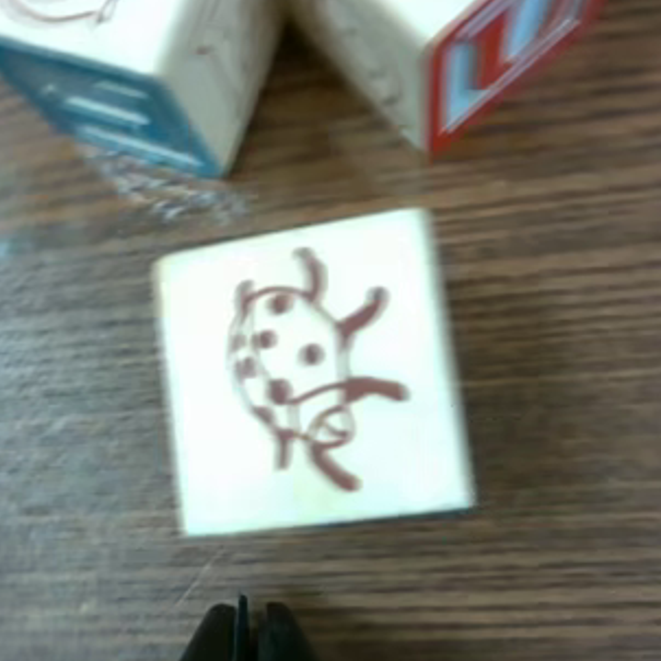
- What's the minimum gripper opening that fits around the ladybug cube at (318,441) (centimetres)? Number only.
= 2.9
